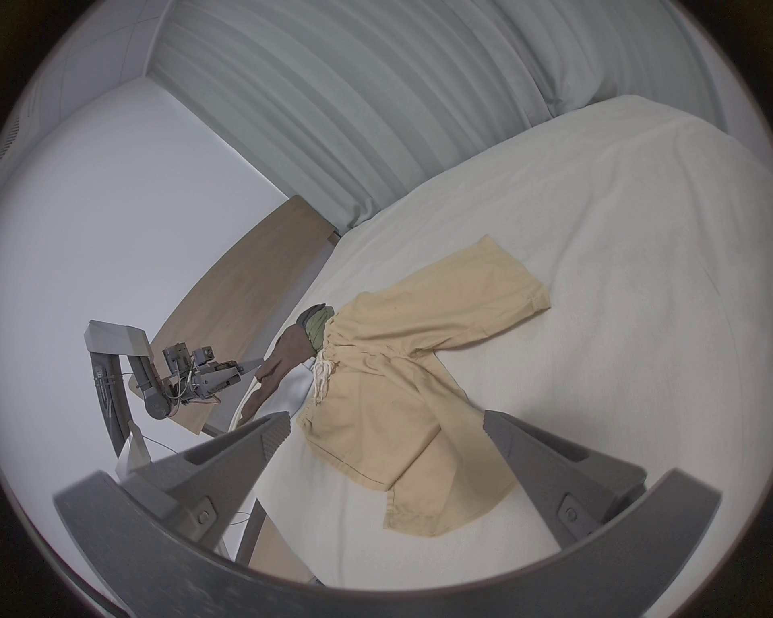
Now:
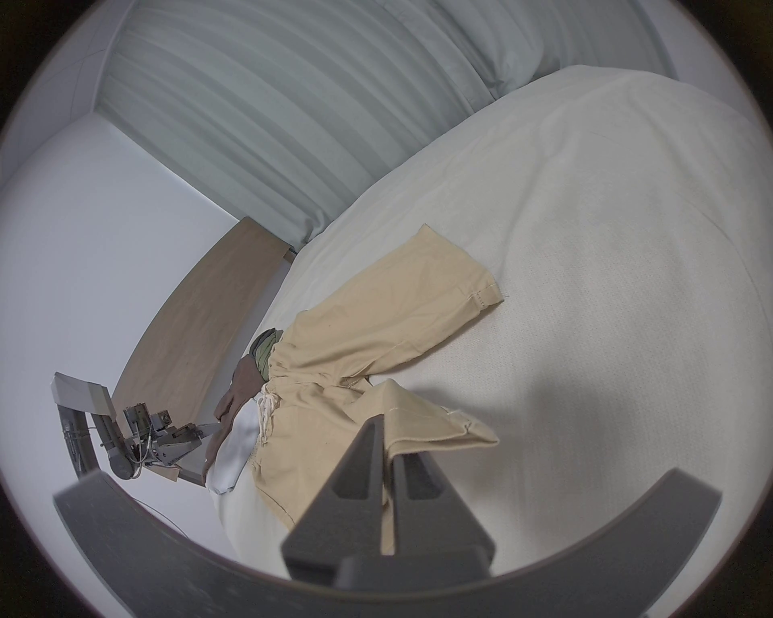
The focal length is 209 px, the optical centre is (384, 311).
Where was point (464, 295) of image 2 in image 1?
[524, 299]
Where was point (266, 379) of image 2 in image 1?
[317, 348]
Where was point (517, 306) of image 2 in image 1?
[559, 313]
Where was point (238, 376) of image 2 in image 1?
[284, 343]
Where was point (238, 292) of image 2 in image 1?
[283, 266]
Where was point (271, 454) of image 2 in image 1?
[324, 413]
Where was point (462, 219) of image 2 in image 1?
[520, 237]
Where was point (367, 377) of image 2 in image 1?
[435, 351]
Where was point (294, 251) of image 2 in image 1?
[338, 234]
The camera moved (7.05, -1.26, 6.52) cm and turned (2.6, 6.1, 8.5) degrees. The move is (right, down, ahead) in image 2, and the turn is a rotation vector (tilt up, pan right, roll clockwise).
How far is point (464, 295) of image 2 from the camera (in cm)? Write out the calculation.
Same point in image 1: (524, 299)
Lens distortion: too large to triangulate
Estimated depth ≈ 17.0 cm
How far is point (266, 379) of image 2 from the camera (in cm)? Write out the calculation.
Same point in image 1: (317, 348)
Lens distortion: too large to triangulate
Estimated depth ≈ 47.6 cm
